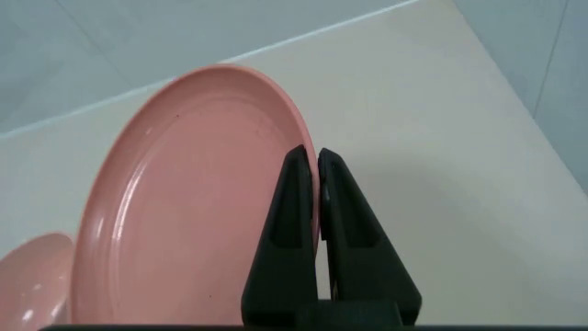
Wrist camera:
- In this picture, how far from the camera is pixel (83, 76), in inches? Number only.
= 25.8
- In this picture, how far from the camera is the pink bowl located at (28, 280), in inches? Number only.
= 11.2
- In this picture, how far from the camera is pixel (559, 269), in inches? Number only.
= 6.9
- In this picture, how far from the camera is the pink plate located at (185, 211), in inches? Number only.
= 6.5
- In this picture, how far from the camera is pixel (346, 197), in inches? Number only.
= 3.7
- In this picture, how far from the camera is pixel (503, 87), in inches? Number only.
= 11.3
